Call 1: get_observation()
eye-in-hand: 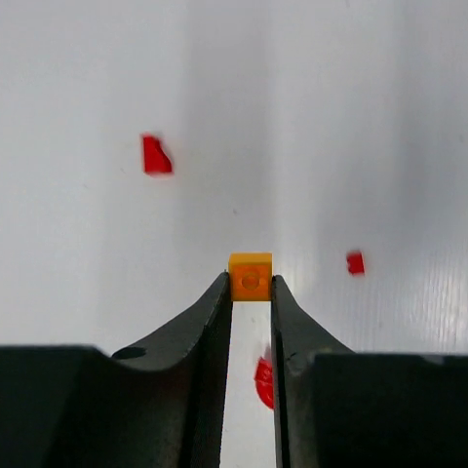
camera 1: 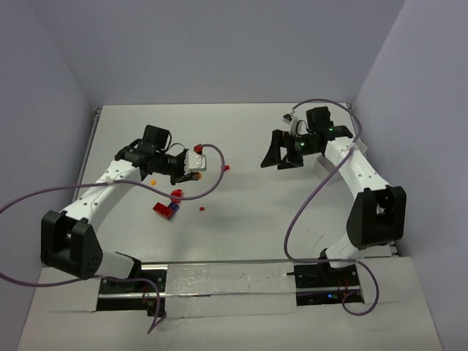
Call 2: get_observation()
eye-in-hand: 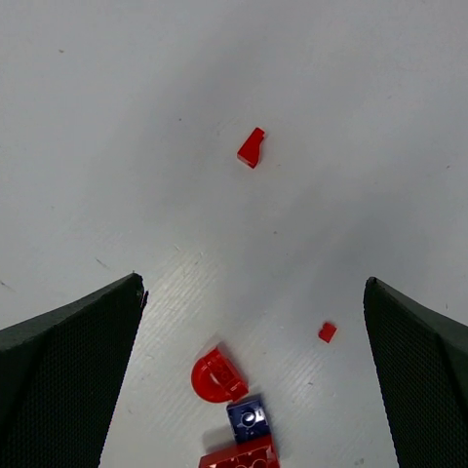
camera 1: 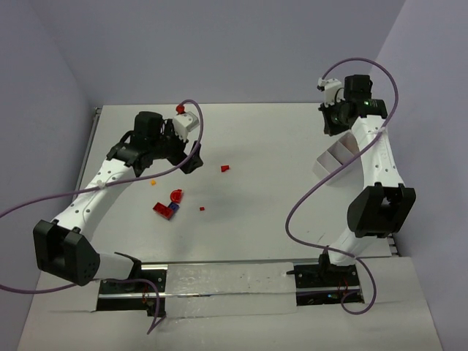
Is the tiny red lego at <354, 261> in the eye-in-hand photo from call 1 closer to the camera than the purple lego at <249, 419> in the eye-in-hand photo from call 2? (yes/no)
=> yes
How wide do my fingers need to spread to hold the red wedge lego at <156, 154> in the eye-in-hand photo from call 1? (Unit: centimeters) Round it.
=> 2
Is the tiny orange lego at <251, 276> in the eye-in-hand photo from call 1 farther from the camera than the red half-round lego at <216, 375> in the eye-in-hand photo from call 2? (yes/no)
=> no
